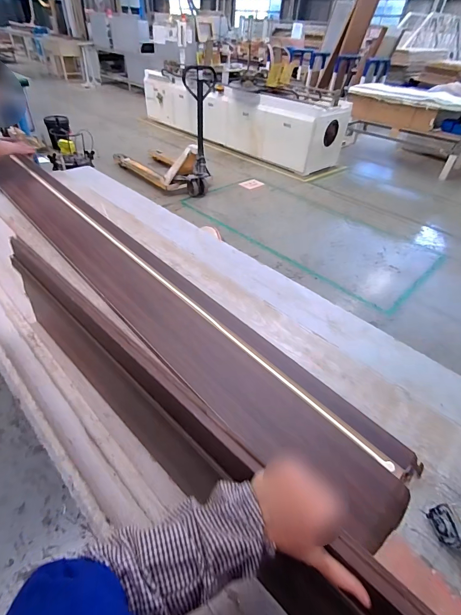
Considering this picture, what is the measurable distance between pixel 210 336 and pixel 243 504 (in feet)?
1.856

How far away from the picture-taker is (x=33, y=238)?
49.13 inches

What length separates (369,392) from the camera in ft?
2.717

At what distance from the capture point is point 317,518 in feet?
1.094

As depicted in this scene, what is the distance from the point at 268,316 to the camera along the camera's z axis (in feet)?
3.348

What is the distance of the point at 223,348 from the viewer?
858 mm

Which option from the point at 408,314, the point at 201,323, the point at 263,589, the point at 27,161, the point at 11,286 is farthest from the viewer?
the point at 408,314

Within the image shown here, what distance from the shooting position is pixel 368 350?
974mm

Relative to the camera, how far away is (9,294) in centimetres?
98.4

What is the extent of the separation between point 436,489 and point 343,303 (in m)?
1.927

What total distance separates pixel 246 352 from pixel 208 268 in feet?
1.478

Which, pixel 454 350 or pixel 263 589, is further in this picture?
pixel 454 350

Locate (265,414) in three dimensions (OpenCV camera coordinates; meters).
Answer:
(0.079, 0.241, 0.722)

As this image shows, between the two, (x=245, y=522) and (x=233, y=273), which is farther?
(x=233, y=273)

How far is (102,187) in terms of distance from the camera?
1.666m

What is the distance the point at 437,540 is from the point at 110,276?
1.075 m

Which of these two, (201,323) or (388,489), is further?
(201,323)

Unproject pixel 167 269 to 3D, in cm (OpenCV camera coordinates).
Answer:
(-23.1, -13.8, 113.4)

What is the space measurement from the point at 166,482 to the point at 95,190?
4.961ft

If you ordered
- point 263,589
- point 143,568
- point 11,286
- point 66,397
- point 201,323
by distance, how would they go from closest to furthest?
1. point 143,568
2. point 263,589
3. point 66,397
4. point 201,323
5. point 11,286

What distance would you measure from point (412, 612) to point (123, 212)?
1.540 meters

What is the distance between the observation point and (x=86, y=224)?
1353mm

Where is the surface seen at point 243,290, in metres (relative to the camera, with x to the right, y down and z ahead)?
(0.044, -0.061, 1.103)
